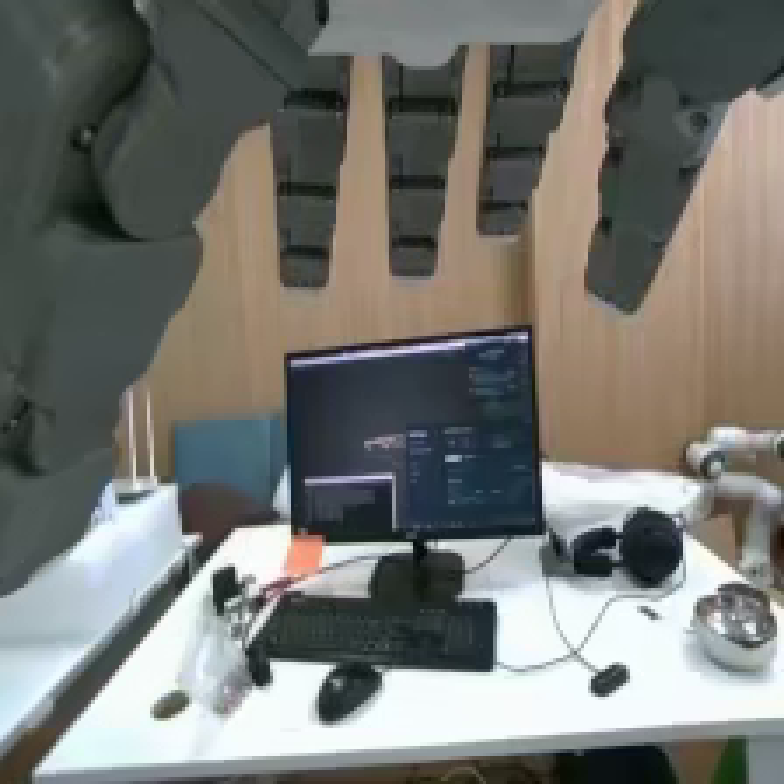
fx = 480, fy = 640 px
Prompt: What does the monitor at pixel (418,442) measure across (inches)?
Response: 20.8 in

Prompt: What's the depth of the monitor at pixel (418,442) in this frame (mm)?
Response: 1027 mm

